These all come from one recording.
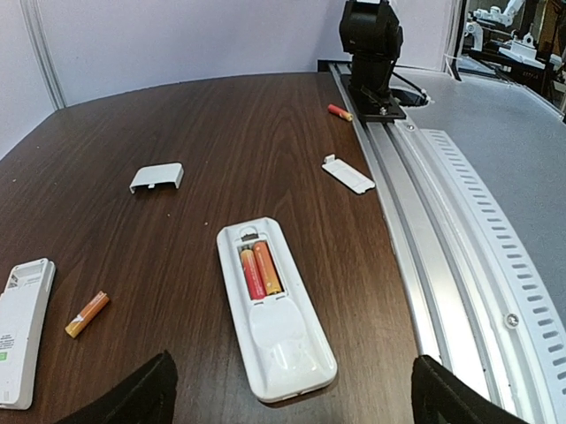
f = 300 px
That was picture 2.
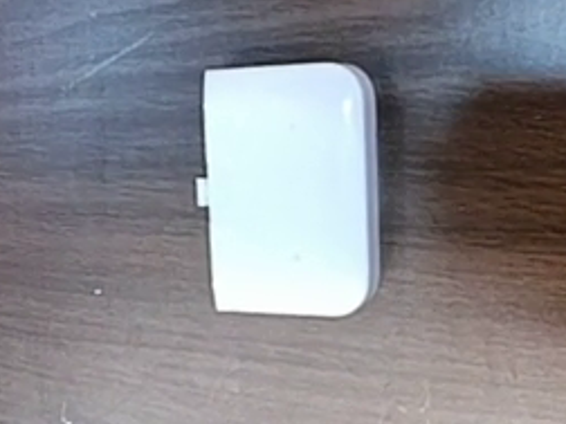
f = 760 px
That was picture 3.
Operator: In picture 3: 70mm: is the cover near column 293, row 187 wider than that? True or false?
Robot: False
